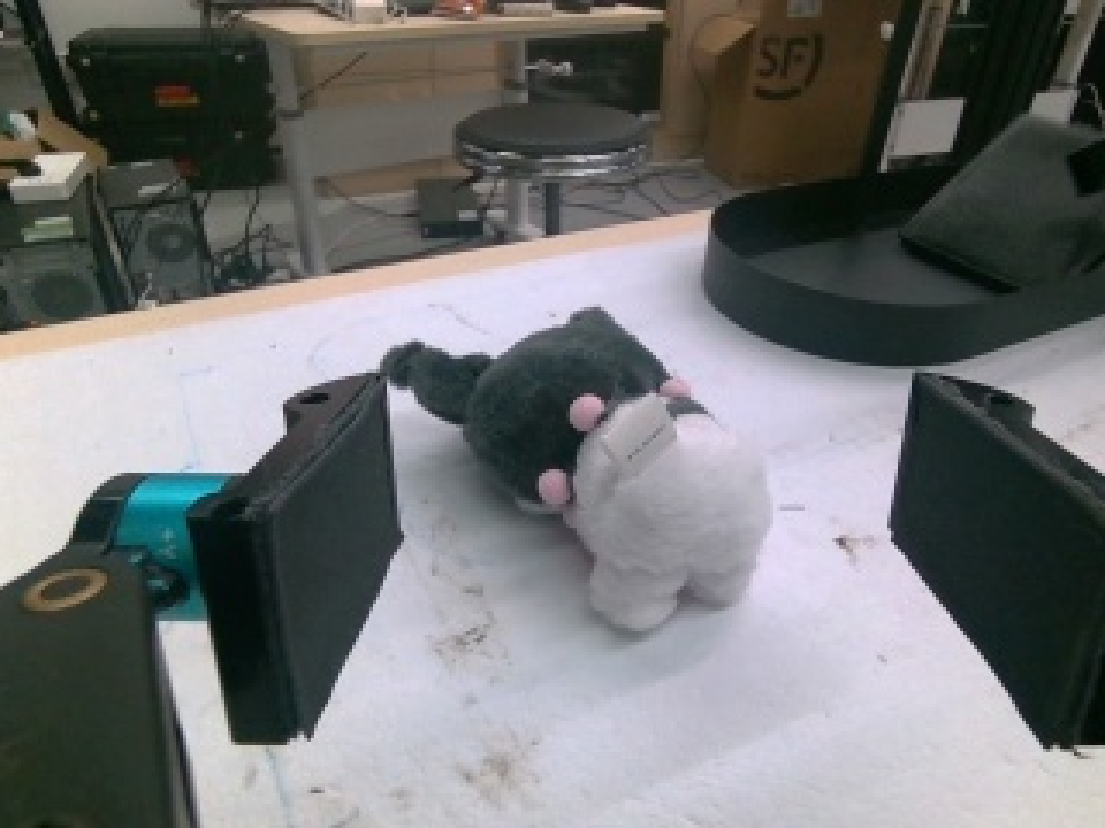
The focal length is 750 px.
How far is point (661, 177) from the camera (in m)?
2.743
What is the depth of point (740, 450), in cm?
19.6
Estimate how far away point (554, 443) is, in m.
0.211
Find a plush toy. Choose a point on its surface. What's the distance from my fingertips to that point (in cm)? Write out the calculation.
Where the fingertips would meet: pixel (644, 463), depth ~ 11.4 cm
Plush toy: pixel (592, 439), depth ~ 19.8 cm
Ahead = object depth - fingertip depth = 19.8 - 11.4 = 8.4 cm
Right of the fingertips ~ -0.7 cm
Down from the fingertips ~ -0.1 cm
Distance = sqrt(ahead**2 + right**2 + down**2) = sqrt(8.4**2 + (-0.7)**2 + (-0.1)**2) = 8.4 cm
